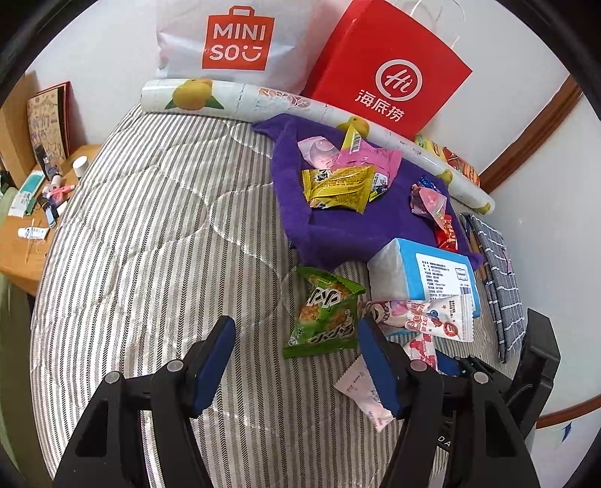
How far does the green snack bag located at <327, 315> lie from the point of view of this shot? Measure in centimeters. 16.4 centimeters.
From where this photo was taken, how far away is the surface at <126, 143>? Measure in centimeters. 21.1 centimeters.
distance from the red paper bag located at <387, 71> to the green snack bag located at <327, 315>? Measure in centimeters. 37.5 centimeters.
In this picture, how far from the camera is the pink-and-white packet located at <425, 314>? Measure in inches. 6.0 inches.
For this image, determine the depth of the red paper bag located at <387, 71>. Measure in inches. 10.0 inches.
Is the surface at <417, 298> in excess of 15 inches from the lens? No.
